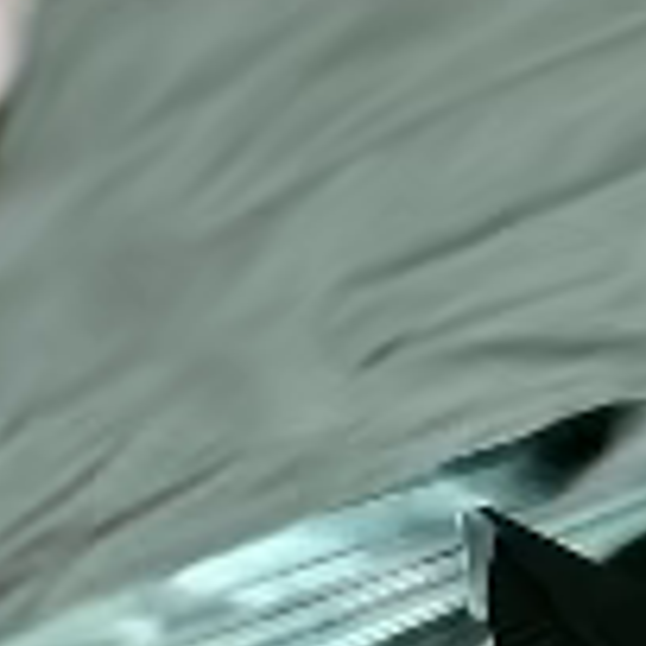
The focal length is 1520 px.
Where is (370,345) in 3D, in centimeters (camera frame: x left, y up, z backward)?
(-1.3, -0.6, -42.0)

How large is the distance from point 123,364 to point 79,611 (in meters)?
0.132

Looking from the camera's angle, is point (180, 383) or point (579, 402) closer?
point (180, 383)

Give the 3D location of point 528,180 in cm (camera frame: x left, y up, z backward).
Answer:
(-5.2, 3.7, -39.8)

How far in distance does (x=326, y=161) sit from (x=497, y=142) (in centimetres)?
5.7

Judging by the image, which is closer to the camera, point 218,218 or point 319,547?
point 218,218

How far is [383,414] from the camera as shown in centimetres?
46.7

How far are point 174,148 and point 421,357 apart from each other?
6.73 inches

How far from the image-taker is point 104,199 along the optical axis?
0.293 metres

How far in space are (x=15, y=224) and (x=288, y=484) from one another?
204mm

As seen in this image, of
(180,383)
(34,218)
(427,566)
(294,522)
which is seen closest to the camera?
(34,218)

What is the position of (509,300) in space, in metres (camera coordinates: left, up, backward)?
(-0.054, 0.006, -0.452)

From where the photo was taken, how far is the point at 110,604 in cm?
46.3

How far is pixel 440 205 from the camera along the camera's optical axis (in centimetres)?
37.9

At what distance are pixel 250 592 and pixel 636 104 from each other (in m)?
0.230

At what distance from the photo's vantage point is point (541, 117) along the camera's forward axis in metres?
0.375

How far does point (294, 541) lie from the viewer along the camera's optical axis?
1.714 ft

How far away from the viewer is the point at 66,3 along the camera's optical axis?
0.801 feet

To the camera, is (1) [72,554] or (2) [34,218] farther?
(1) [72,554]

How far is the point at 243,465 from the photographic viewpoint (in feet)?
1.428

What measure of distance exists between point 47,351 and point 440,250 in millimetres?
120

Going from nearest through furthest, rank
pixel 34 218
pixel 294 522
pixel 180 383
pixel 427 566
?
pixel 34 218, pixel 180 383, pixel 294 522, pixel 427 566

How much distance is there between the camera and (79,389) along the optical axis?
344 millimetres
